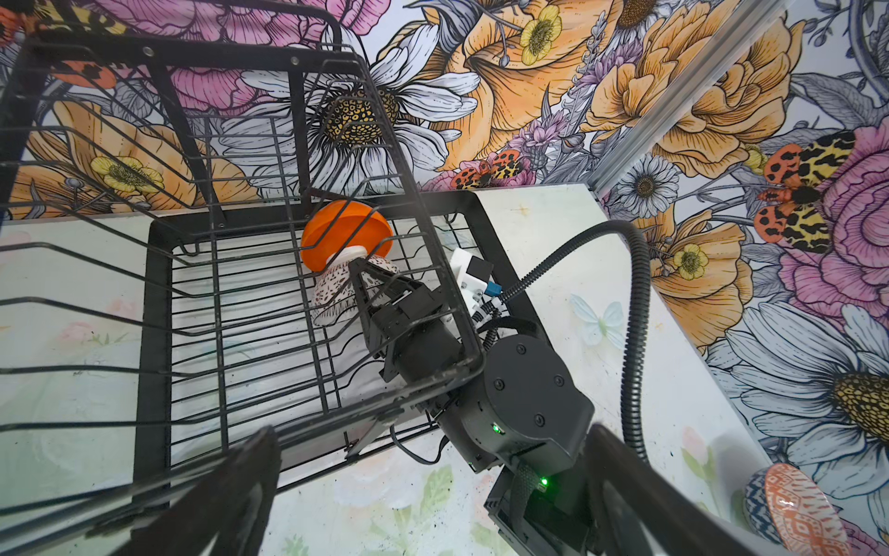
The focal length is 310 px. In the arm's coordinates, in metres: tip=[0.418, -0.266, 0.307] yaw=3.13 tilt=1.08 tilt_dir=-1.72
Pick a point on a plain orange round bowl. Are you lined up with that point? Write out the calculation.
Plain orange round bowl: at (375, 230)
Where the gripper would land if lowered straight down: (357, 482)
Offset right in the picture ≈ -0.017 m, after correcting for the viewing angle (in raw pixels, the point is right of the landing spot)
Offset up in the picture ≈ 0.240 m
Picture right, in the arm's axes = (cos(yaw), sin(yaw)) = (cos(3.13), sin(3.13)) = (-1.000, 0.012)
Picture up, in the arm's axes = (-sin(yaw), cos(yaw)) = (-0.012, -1.000)
Move = offset right × picture right + offset up × picture up = -0.017 × (-1.000, 0.012) + 0.240 × (-0.012, -1.000) = (0.014, -0.240) m
Goal = tip + move = (0.418, -0.266) + (0.014, -0.240) = (0.432, -0.506) m
Distance to move = √(0.014² + (-0.240)²) = 0.240 m
Lined up (within 0.02 m)? 0.240 ≥ 0.02, so no
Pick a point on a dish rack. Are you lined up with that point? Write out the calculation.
Dish rack: at (239, 367)
Where the gripper would land if lowered straight down: (357, 482)
Offset right in the picture ≈ -0.142 m
Offset up in the picture ≈ 0.100 m
Picture right, in the arm's axes = (cos(yaw), sin(yaw)) = (cos(3.13), sin(3.13)) = (-1.000, 0.012)
Picture up, in the arm's axes = (-sin(yaw), cos(yaw)) = (-0.012, -1.000)
Move = offset right × picture right + offset up × picture up = -0.142 × (-1.000, 0.012) + 0.100 × (-0.012, -1.000) = (0.141, -0.102) m
Goal = tip + move = (0.418, -0.266) + (0.141, -0.102) = (0.559, -0.368) m
Distance to move = √(0.141² + (-0.102)²) = 0.174 m
Lined up (within 0.02 m)? 0.174 ≥ 0.02, so no
